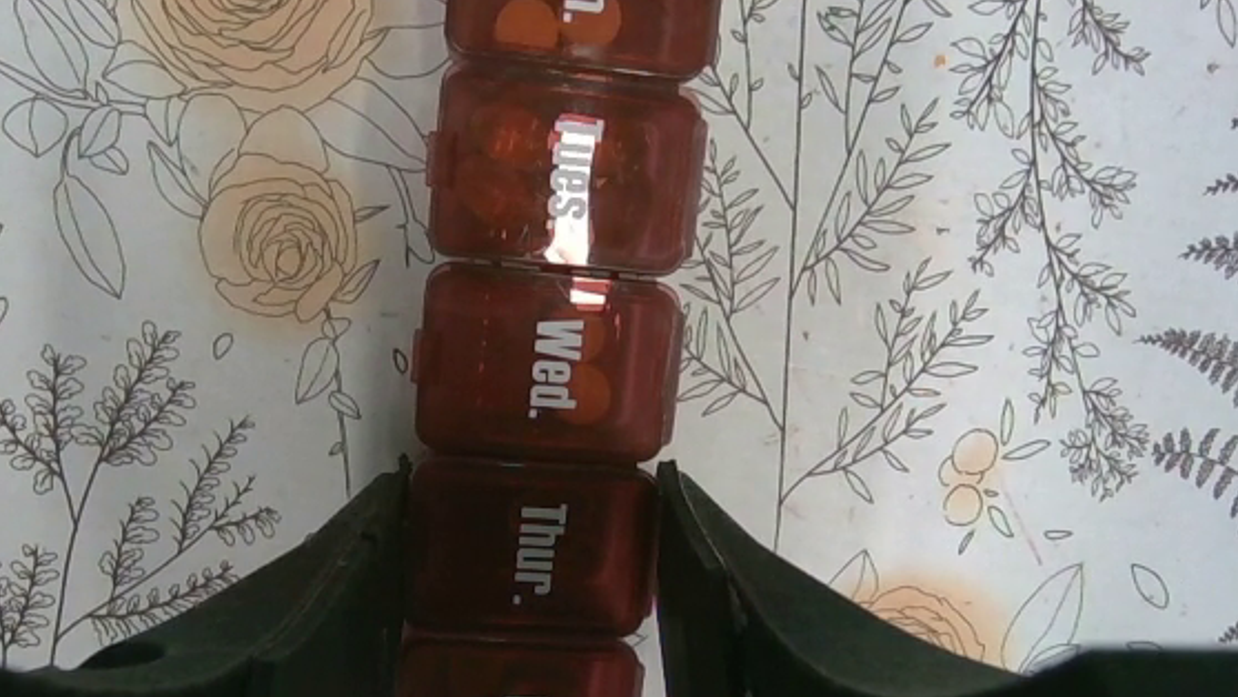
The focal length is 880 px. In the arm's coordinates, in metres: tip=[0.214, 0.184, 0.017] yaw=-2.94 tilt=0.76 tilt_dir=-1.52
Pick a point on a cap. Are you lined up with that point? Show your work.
Cap: at (573, 172)
Spot straight below the gripper: (534, 492)
Gap right in the picture ≈ 0.004 m
Gap up in the picture ≈ 0.052 m
Picture right, in the arm's axes = (cos(yaw), sin(yaw)) = (cos(-2.94), sin(-2.94)) = (-0.980, -0.200)
Picture up, in the arm's axes = (-sin(yaw), cos(yaw)) = (0.200, -0.980)
Move = gap right × picture right + gap up × picture up = 0.004 × (-0.980, -0.200) + 0.052 × (0.200, -0.980) = (0.006, -0.052) m
Target = tip + move = (0.214, 0.184) + (0.006, -0.052) = (0.220, 0.132) m
Distance to move = √(0.006² + (-0.052)²) = 0.052 m
Lined up (within 0.02 m)? 0.052 ≥ 0.02, so no
